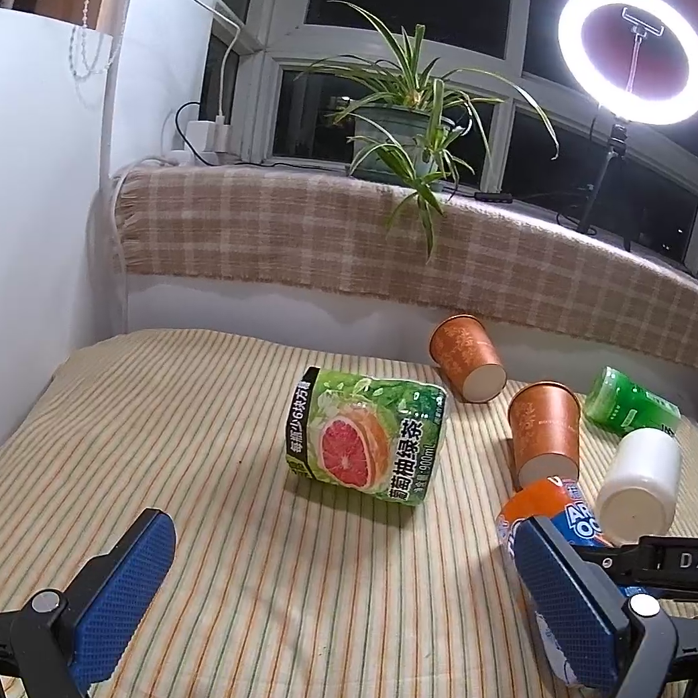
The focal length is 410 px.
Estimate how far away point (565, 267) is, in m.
0.44
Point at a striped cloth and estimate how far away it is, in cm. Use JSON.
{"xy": [333, 651], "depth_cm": 18.9}
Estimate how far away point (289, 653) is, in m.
0.18
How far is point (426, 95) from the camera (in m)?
0.46
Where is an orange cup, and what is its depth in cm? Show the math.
Pixel: (460, 345)
Edges: (445, 376), (491, 342)
Apparent size = √((491 − 445)² + (376 − 342)²) = 57 px
Actual size ≈ 6.1 cm
Distance from the camera = focal length × actual size ÷ apparent size = 410 × 6.1 ÷ 57 = 43.9 cm
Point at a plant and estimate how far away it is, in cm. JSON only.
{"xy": [397, 82], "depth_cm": 45.5}
